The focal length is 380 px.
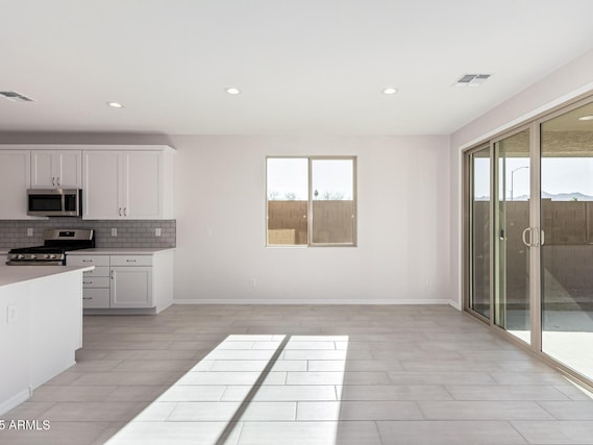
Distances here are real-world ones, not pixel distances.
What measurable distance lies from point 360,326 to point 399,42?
10.1ft

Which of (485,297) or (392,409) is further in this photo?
(485,297)

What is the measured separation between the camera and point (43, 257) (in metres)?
4.90

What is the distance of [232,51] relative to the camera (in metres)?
2.84

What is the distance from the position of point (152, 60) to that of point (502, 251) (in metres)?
3.91

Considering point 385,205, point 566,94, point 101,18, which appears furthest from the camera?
point 385,205

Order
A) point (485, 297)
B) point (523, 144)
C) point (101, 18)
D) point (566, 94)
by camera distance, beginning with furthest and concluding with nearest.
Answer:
1. point (485, 297)
2. point (523, 144)
3. point (566, 94)
4. point (101, 18)

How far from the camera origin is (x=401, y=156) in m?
5.56

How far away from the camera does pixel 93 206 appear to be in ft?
17.5

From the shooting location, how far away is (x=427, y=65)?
3.04 metres

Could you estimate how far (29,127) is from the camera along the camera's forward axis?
5.29 meters

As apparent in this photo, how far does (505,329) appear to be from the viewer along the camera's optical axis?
399 cm

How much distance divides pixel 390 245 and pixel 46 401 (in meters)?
4.35

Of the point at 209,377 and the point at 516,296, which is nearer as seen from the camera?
the point at 209,377

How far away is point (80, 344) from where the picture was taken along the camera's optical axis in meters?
3.51

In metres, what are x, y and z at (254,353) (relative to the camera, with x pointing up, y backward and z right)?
(-1.25, -3.59, -0.39)

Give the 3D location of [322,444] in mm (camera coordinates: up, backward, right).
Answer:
(-1268, -2146, 151)

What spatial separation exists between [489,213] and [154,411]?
3938 millimetres

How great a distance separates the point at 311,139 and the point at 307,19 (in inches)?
128

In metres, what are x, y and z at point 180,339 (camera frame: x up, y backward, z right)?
(-1.24, -4.04, -1.22)

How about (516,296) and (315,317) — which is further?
(315,317)

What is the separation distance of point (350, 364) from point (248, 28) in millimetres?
2765

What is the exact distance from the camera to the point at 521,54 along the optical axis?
2806 millimetres
